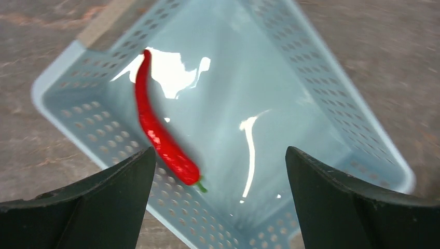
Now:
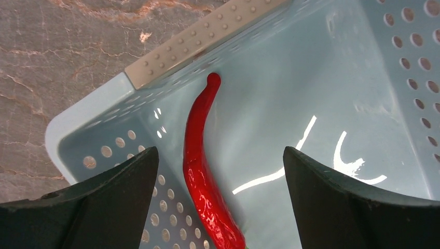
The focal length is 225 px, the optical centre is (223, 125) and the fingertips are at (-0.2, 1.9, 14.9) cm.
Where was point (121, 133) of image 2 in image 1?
[87, 101]
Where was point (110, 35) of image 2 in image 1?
[65, 38]
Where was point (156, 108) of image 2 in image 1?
[112, 86]
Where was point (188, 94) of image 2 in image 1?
[132, 70]
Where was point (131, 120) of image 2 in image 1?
[93, 96]
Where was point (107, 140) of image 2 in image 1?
[77, 103]
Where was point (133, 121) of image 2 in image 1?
[95, 96]
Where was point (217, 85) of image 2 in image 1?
[149, 57]
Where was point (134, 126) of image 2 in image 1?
[96, 99]
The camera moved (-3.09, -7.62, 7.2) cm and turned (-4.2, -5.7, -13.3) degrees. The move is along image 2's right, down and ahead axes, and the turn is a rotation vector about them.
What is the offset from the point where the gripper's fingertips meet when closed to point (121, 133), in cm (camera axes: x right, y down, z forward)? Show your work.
Match in image 1: (87, 101)
Lens distortion: small
Without the rotation = (87, 101) rotated by (4.2, 5.7, 13.3) degrees = (124, 59)
Parallax in y = 59 - 133 = -74 px
Pixels from centre = 59 - 125 = -66 px
Depth = (focal length * move down - pixels from centre * move ahead) / parallax = (225 * (-7.62) - (-66) * 7.2) / (-74) = (-1714.5 - (-475.2)) / (-74) = -1239.3 / (-74) = 16.7 cm
Right of the camera = (x - centre x) * depth / focal length = (121 - 223) * 16.7 / 225 = -7.6 cm
Down from the camera = (y - centre y) * depth / focal length = (133 - 125) * 16.7 / 225 = 0.6 cm
From the fingertips = (right, down, depth) - fingertips = (-7.6, 0.6, 16.7) - (-0.2, 1.9, 14.9) = (-7.4, -1.3, 1.8) cm
Between the fingers? no
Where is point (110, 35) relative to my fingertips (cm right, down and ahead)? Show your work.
Match in image 1: (65, 38)
Lens distortion: small
Without the rotation = (65, 38) rotated by (4.2, 5.7, 13.3) degrees = (116, -7)
Parallax in y = -7 - 35 = -42 px
Pixels from centre = -7 - 125 = -132 px
Depth = (focal length * move down - pixels from centre * move ahead) / parallax = (225 * (-7.62) - (-132) * 7.2) / (-42) = (-1714.5 - (-950.4)) / (-42) = -764.1 / (-42) = 18.2 cm
Right of the camera = (x - centre x) * depth / focal length = (110 - 223) * 18.2 / 225 = -9.1 cm
Down from the camera = (y - centre y) * depth / focal length = (35 - 125) * 18.2 / 225 = -7.3 cm
From the fingertips = (right, down, depth) - fingertips = (-9.1, -7.3, 18.2) - (-0.2, 1.9, 14.9) = (-8.9, -9.2, 3.3) cm
Between the fingers? no
